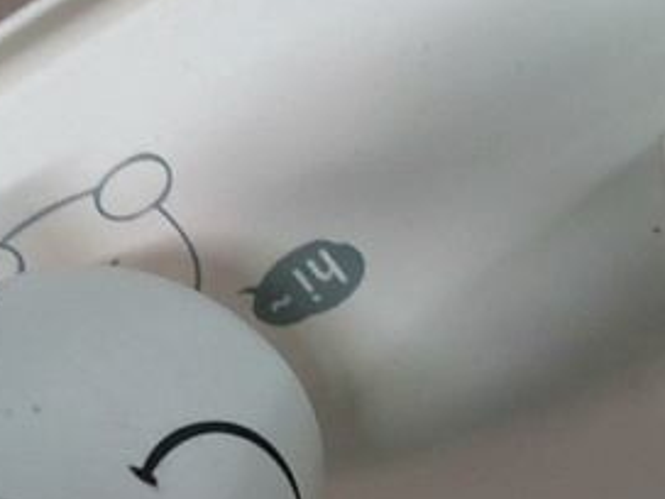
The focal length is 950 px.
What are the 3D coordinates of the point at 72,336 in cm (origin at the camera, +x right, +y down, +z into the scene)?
(-4.2, 1.4, 15.2)

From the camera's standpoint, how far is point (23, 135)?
21.5cm

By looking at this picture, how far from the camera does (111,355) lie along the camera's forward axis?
0.492ft

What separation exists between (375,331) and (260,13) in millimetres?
74

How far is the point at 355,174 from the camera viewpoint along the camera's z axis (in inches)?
8.43

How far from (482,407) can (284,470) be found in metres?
0.077

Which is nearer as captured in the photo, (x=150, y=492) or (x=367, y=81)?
(x=150, y=492)

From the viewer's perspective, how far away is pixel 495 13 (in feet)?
0.676

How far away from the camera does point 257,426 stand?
6.25 inches

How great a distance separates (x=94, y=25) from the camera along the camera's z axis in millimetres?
211

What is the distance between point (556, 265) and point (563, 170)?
2.1 centimetres

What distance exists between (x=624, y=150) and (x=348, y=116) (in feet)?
0.198

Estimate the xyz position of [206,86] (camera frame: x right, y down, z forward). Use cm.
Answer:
(-2.7, -3.5, 21.2)

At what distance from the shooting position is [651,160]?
0.211m

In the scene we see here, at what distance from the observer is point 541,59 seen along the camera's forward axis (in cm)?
20.7

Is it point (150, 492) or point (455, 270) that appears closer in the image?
point (150, 492)

